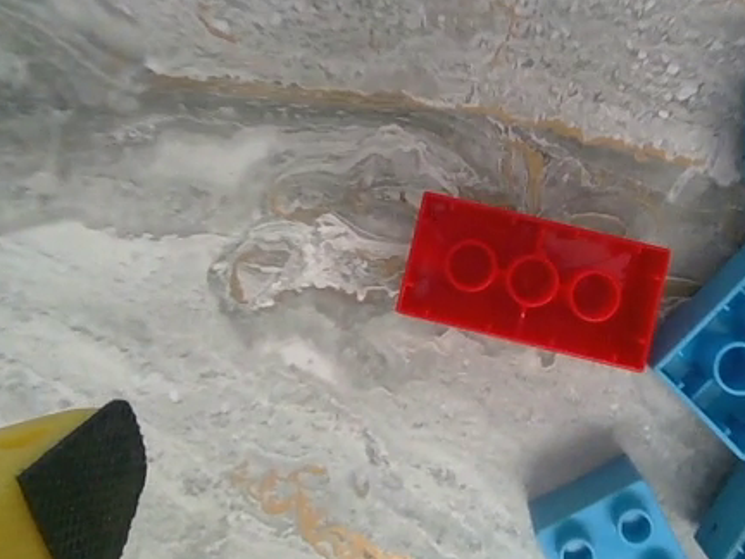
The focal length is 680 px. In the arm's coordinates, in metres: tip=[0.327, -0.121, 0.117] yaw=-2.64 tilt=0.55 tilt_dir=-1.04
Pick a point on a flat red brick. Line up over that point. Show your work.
Flat red brick: at (535, 278)
Going straight down, the gripper lands at: (459, 353)
Offset right in the image ≈ 0.020 m
Offset up in the image ≈ 0.021 m
Image right, in the arm's axes = (cos(yaw), sin(yaw)) = (cos(-2.64), sin(-2.64)) = (-0.877, -0.481)
Image up, in the arm's axes = (-sin(yaw), cos(yaw)) = (0.481, -0.877)
Move = offset right × image right + offset up × image up = 0.020 × (-0.877, -0.481) + 0.021 × (0.481, -0.877) = (-0.007, -0.028) m
Target = tip + move = (0.327, -0.121) + (-0.007, -0.028) = (0.320, -0.149) m
Distance to move = √((-0.007)² + (-0.028)²) = 0.029 m
Lined up before the move (within 0.02 m)? 0.029 ≥ 0.02, so no
